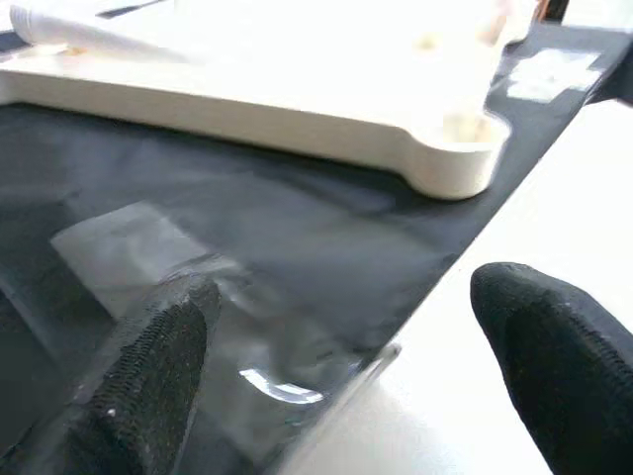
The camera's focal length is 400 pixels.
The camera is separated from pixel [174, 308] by 7.8 centimeters.
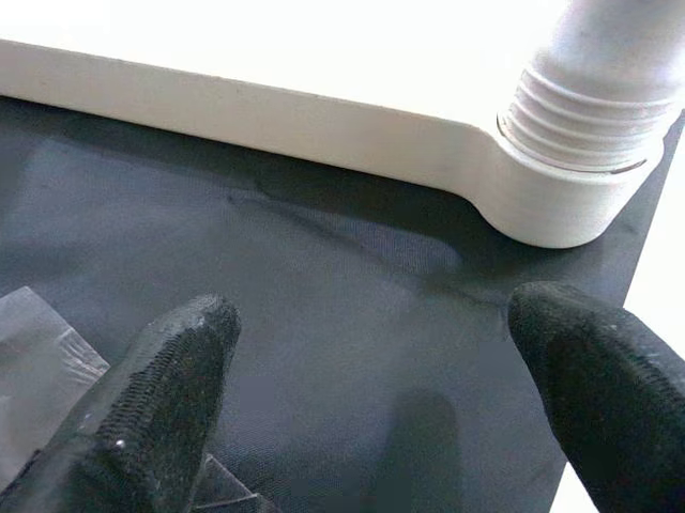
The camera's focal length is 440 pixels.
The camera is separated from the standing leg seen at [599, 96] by 10.1 centimeters.
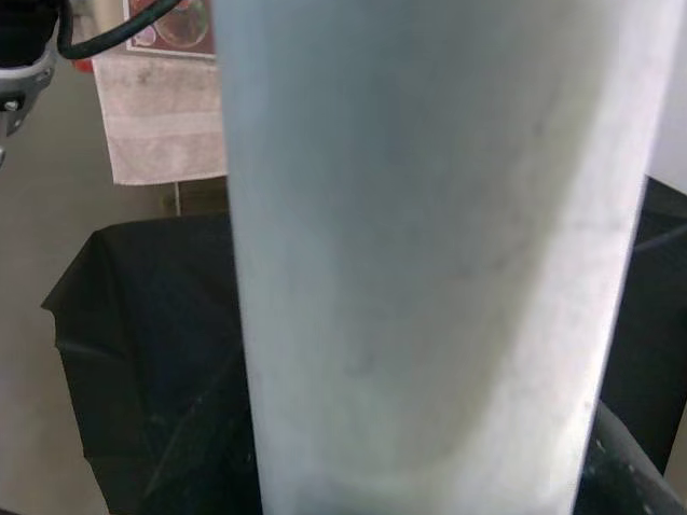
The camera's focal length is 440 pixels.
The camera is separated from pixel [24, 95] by 28.9 centimeters.
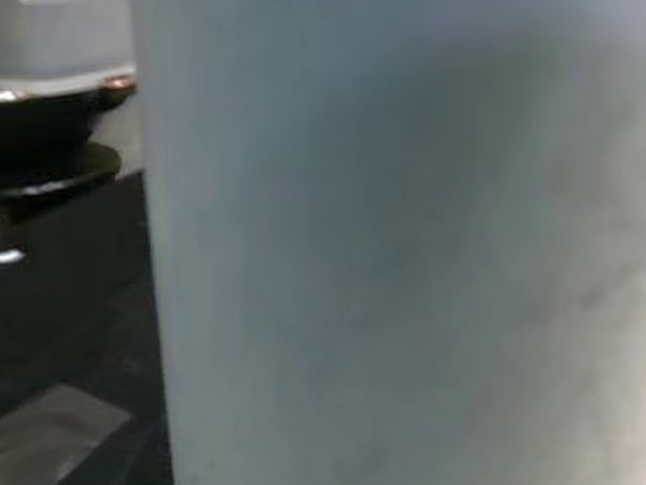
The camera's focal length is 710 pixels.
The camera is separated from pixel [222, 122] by 4.9 centimeters.
